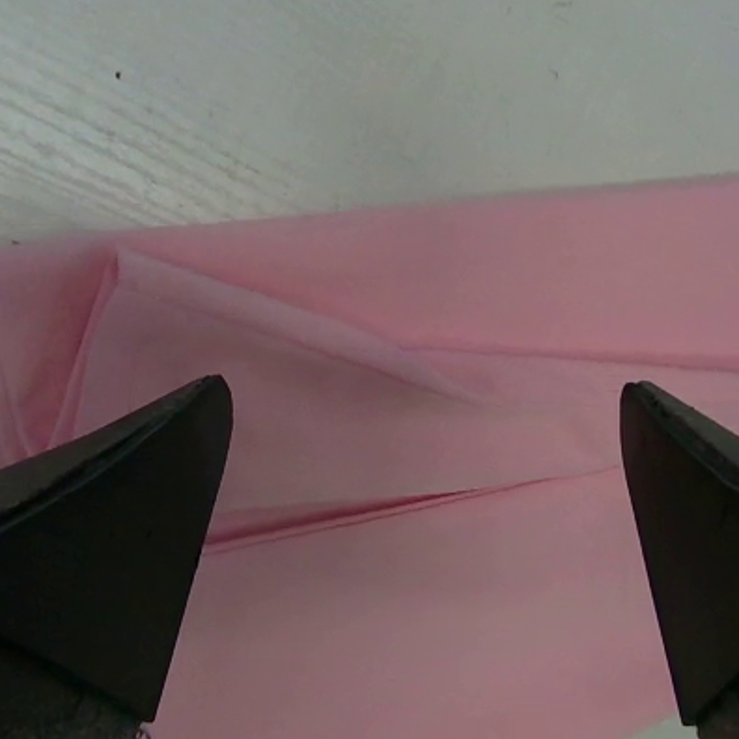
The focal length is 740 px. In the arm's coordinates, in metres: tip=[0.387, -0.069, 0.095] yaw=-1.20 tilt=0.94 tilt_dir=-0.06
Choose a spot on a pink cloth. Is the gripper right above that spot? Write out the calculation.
Pink cloth: at (420, 575)
Spot straight below the gripper: (312, 353)
Error right in the image ≈ 0.040 m
Error up in the image ≈ -0.078 m
Image right, in the arm's axes = (cos(yaw), sin(yaw)) = (cos(-1.20), sin(-1.20)) = (0.362, -0.932)
Image up, in the arm's axes = (-sin(yaw), cos(yaw)) = (0.932, 0.362)
Move = error right × image right + error up × image up = 0.040 × (0.362, -0.932) + (-0.078) × (0.932, 0.362) = (-0.058, -0.066) m
Target = tip + move = (0.387, -0.069) + (-0.058, -0.066) = (0.329, -0.135) m
Length of the move = √((-0.058)² + (-0.066)²) = 0.088 m
Lined up (within 0.02 m)? 0.088 ≥ 0.02, so no
